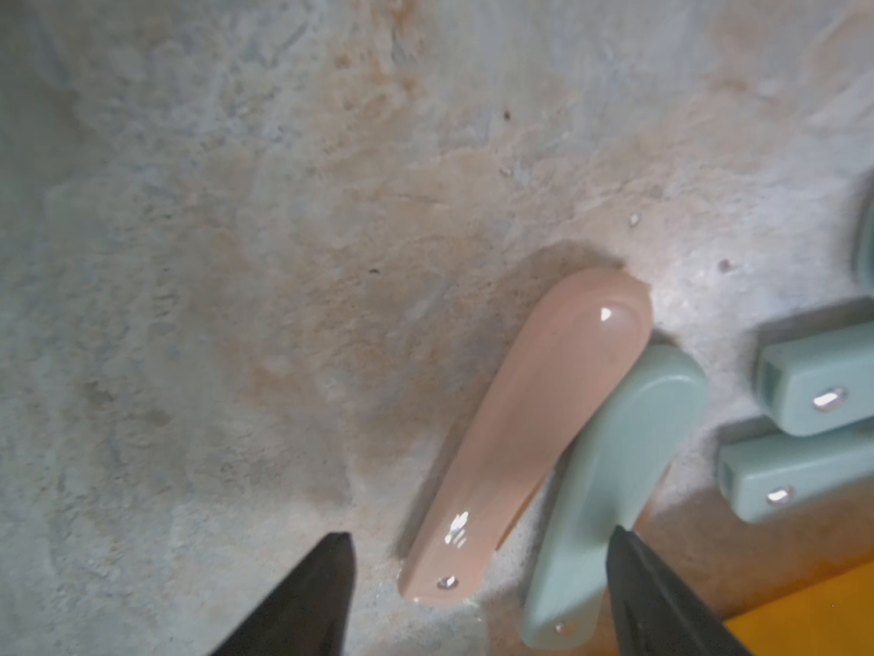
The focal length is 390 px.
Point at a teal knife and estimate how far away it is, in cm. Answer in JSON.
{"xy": [647, 417], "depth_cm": 8.2}
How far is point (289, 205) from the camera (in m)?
0.07
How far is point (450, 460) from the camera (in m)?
0.10
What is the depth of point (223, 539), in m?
0.11
